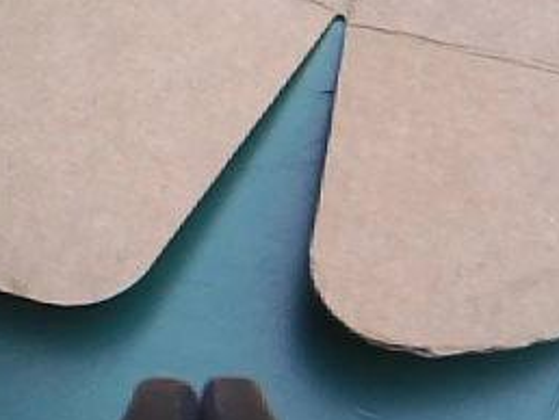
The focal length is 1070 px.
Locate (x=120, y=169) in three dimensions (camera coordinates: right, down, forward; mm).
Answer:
(-36, -9, 237)

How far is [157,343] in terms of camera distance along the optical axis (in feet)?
0.762

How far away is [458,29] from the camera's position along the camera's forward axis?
26.2cm

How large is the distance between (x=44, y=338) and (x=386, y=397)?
75mm

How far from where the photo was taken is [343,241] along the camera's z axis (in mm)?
234

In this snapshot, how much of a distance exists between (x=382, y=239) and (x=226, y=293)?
0.119ft

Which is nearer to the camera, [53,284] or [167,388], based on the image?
[167,388]

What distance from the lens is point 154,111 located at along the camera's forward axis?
0.800 ft

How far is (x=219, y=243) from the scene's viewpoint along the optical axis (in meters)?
0.241

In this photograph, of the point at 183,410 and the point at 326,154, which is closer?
the point at 183,410

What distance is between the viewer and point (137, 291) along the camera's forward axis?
0.774 ft

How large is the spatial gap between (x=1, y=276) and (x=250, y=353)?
0.056 metres

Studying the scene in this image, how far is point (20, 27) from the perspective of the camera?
24.8 centimetres

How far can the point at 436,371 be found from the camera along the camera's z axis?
0.775 feet

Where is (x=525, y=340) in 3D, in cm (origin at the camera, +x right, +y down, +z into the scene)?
(5.0, 2.7, 22.6)

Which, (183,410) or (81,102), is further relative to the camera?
(81,102)

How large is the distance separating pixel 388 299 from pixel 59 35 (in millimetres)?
98

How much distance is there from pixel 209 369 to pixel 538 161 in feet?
0.288

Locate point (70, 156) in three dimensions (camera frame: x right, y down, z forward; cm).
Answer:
(-4.7, -1.2, 23.7)

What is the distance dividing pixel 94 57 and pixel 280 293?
70 mm

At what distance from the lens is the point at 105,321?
23.3 cm
